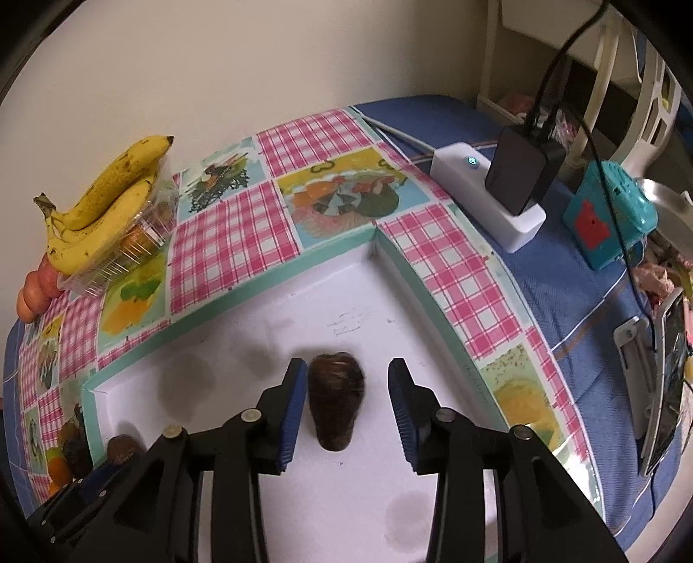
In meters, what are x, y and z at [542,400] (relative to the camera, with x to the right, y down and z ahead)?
(0.140, 0.073, 0.139)

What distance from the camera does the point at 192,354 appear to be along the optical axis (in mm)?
176

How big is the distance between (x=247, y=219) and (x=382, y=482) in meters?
0.240

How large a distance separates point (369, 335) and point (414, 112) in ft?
1.086

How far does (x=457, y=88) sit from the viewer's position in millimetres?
336

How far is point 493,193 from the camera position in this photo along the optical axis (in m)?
0.181

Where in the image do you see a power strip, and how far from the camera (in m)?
(490, 191), 0.184 m

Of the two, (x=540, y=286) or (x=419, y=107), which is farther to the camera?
(x=419, y=107)

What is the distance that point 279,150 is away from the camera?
0.933 feet

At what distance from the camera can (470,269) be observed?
18.2 cm

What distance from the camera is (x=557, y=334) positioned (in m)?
0.155

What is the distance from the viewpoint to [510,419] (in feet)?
0.454

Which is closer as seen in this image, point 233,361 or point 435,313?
point 435,313

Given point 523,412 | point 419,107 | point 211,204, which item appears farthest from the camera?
point 419,107

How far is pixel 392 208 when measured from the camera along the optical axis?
20.9 centimetres

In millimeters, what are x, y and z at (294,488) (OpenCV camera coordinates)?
(-32, 119, 133)

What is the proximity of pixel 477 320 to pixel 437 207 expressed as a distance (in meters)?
0.100

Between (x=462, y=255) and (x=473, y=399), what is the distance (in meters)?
0.106
